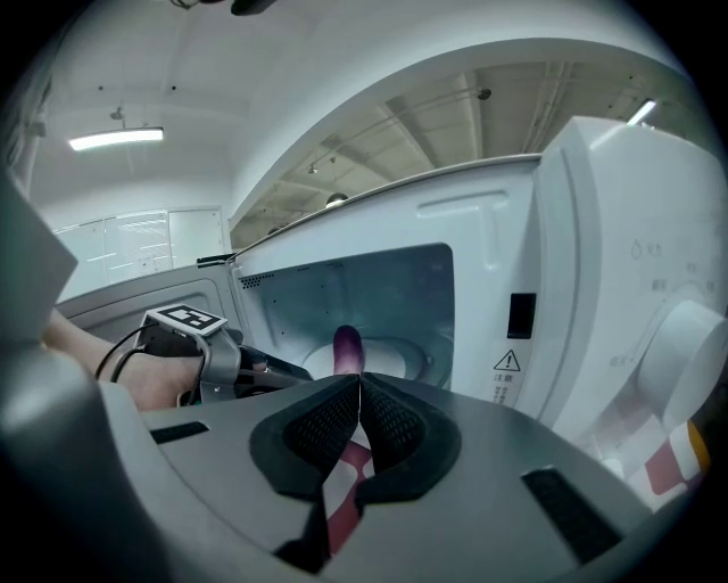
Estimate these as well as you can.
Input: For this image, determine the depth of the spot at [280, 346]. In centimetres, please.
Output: Roughly 29.1 cm.
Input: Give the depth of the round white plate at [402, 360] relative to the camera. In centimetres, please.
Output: Roughly 26.1 cm.
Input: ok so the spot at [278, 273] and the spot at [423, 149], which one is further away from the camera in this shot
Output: The spot at [423, 149].
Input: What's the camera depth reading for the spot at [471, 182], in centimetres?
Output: Roughly 6.1 cm.
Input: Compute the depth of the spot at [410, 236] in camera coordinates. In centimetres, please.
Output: Roughly 8.2 cm.
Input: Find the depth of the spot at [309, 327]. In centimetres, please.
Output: Roughly 36.1 cm.
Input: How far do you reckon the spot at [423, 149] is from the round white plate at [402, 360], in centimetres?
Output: Roughly 496.0 cm.
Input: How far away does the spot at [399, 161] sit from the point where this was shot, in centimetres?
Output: Roughly 387.0 cm.
